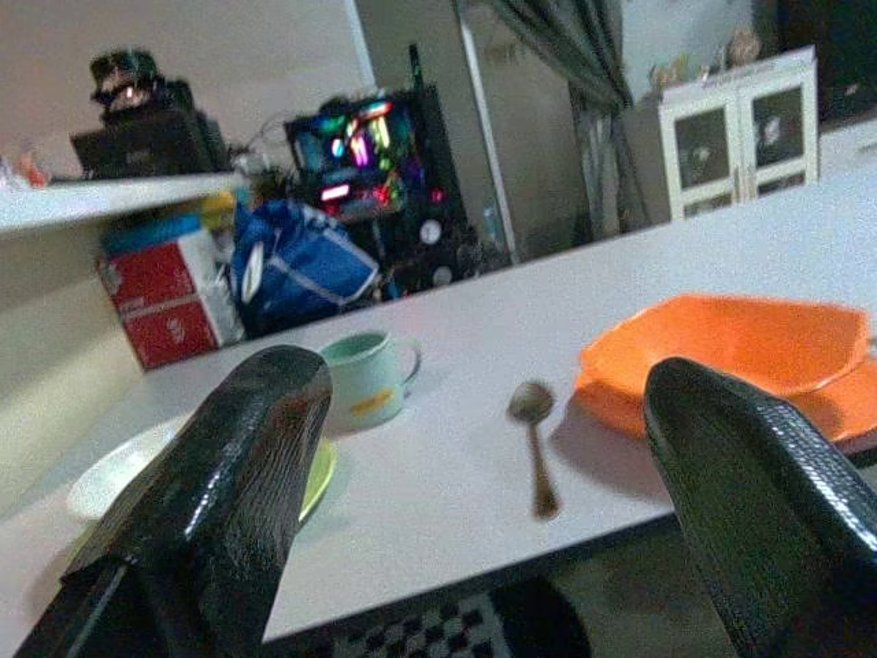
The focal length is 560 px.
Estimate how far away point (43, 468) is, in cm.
68.8
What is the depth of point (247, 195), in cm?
116.3
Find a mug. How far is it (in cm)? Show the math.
Pixel: (370, 387)
Edge pixels: (367, 332), (381, 421)
Size in pixels = √((381 − 367)² + (421 − 332)²) = 90 px
Real size ≈ 9.2 cm
Distance = focal length × real size ÷ size in pixels = 560 × 9.2 ÷ 90 = 57.2 cm
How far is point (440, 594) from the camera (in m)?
0.329
